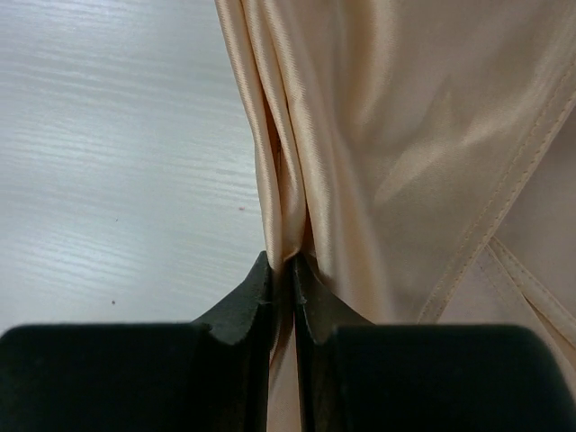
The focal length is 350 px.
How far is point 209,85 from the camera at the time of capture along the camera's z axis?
148 mm

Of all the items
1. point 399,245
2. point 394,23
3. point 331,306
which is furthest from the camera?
point 399,245

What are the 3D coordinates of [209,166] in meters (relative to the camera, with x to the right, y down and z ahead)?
(-0.034, -0.022, 0.157)

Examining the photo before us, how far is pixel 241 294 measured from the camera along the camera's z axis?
0.104 metres

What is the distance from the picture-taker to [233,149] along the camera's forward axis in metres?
0.152

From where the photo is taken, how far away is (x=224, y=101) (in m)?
0.148

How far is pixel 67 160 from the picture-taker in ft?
0.585

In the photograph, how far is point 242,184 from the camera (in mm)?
154

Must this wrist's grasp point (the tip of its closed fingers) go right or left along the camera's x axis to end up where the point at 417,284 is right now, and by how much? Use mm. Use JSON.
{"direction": "right", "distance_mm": 56}

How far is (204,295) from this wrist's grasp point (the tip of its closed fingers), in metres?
0.049

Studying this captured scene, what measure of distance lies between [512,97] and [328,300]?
0.096 metres

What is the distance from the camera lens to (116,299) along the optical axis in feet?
0.626

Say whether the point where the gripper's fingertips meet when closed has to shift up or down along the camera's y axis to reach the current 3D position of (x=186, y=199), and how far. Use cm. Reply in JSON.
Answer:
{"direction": "up", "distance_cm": 2.9}

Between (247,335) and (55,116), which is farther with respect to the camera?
(55,116)

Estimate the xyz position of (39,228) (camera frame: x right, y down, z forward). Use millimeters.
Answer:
(-138, 6, 195)

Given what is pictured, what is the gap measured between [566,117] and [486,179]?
0.030m

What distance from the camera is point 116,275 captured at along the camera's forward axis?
0.187m

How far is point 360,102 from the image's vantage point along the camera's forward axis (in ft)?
0.434

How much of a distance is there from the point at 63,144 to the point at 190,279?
0.309ft

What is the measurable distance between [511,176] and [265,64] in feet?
0.325

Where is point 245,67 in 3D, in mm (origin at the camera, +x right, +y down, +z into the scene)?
(-16, -59, 137)

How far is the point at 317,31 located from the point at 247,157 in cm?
5.6

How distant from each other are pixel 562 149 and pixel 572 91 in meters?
0.019

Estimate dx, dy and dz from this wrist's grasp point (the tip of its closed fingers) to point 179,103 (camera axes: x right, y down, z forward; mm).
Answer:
(-45, -71, 5)

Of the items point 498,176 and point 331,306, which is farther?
point 498,176

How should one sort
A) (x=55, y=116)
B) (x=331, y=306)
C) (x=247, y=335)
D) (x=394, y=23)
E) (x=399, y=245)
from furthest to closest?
(x=55, y=116) → (x=399, y=245) → (x=394, y=23) → (x=331, y=306) → (x=247, y=335)

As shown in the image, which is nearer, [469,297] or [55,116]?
[469,297]
